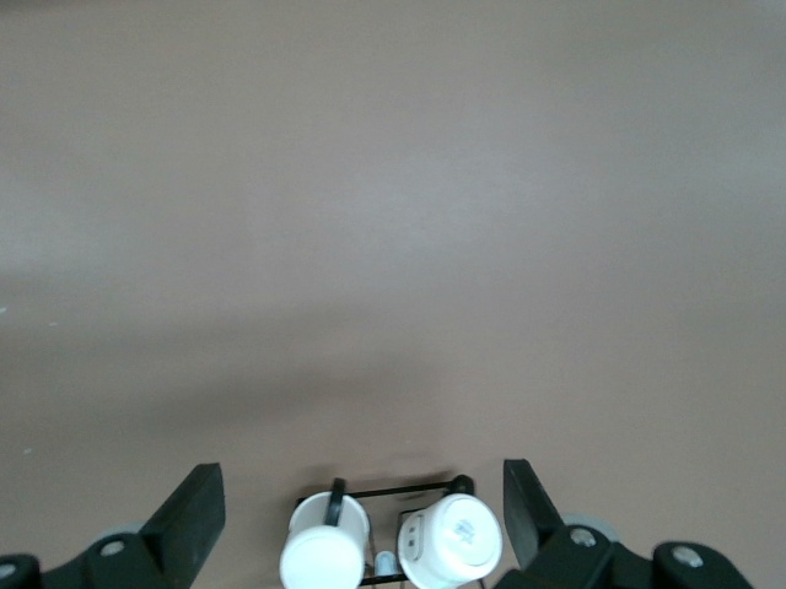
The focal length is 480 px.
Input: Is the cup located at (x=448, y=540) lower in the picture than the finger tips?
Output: yes
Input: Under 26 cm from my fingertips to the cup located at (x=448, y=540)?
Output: no
